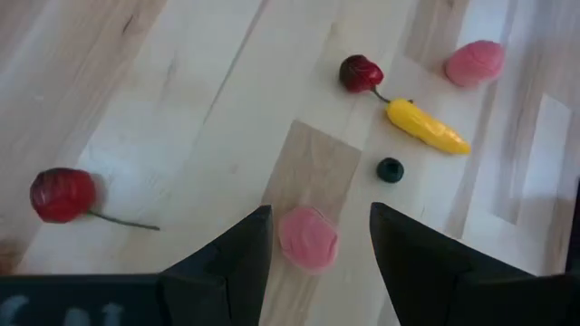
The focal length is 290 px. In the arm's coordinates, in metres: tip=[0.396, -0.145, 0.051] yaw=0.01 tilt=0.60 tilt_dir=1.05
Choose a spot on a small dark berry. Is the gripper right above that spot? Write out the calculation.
Small dark berry: pixel (390, 169)
Going straight down, the gripper lands at: (281, 216)
Error right in the picture ≈ 0.067 m
Error up in the picture ≈ 0.027 m
Picture right, in the arm's axes = (cos(yaw), sin(yaw)) = (cos(0.01), sin(0.01)) = (1.000, 0.010)
Picture up, in the arm's axes = (-sin(yaw), cos(yaw)) = (-0.010, 1.000)
Move = error right · picture right + error up · picture up = 0.067 · (1.000, 0.010) + 0.027 · (-0.010, 1.000) = (0.067, 0.028) m
New position = tip + move = (0.396, -0.145) + (0.067, 0.028) = (0.463, -0.117) m
Length of the move = √(0.067² + 0.028²) = 0.073 m
Lined up (within 0.02 m)? 0.073 ≥ 0.02, so no
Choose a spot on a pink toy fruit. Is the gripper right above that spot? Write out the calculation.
Pink toy fruit: pixel (308, 237)
Going straight down, the gripper lands at: (281, 216)
Error right in the picture ≈ 0.012 m
Error up in the picture ≈ -0.011 m
Picture right, in the arm's axes = (cos(yaw), sin(yaw)) = (cos(0.01), sin(0.01)) = (1.000, 0.010)
Picture up, in the arm's axes = (-sin(yaw), cos(yaw)) = (-0.010, 1.000)
Move = error right · picture right + error up · picture up = 0.012 · (1.000, 0.010) + (-0.011) · (-0.010, 1.000) = (0.012, -0.011) m
New position = tip + move = (0.396, -0.145) + (0.012, -0.011) = (0.408, -0.156) m
Length of the move = √(0.012² + (-0.011)²) = 0.016 m
Lined up (within 0.02 m)? 0.016 < 0.02, so yes
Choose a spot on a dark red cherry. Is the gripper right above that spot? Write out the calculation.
Dark red cherry: pixel (361, 73)
Going straight down, the gripper lands at: (281, 216)
Error right in the picture ≈ 0.042 m
Error up in the picture ≈ 0.080 m
Picture right, in the arm's axes = (cos(yaw), sin(yaw)) = (cos(0.01), sin(0.01)) = (1.000, 0.010)
Picture up, in the arm's axes = (-sin(yaw), cos(yaw)) = (-0.010, 1.000)
Move = error right · picture right + error up · picture up = 0.042 · (1.000, 0.010) + 0.080 · (-0.010, 1.000) = (0.041, 0.080) m
New position = tip + move = (0.396, -0.145) + (0.041, 0.080) = (0.437, -0.065) m
Length of the move = √(0.041² + 0.080²) = 0.090 m
Lined up (within 0.02 m)? 0.090 ≥ 0.02, so no
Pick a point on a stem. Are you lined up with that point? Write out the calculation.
Stem: pixel (123, 223)
Going straight down, the gripper lands at: (281, 216)
Error right in the picture ≈ -0.075 m
Error up in the picture ≈ -0.003 m
Picture right, in the arm's axes = (cos(yaw), sin(yaw)) = (cos(0.01), sin(0.01)) = (1.000, 0.010)
Picture up, in the arm's axes = (-sin(yaw), cos(yaw)) = (-0.010, 1.000)
Move = error right · picture right + error up · picture up = -0.075 · (1.000, 0.010) + (-0.003) · (-0.010, 1.000) = (-0.075, -0.004) m
New position = tip + move = (0.396, -0.145) + (-0.075, -0.004) = (0.321, -0.149) m
Length of the move = √((-0.075)² + (-0.004)²) = 0.075 m
Lined up (within 0.02 m)? 0.075 ≥ 0.02, so no
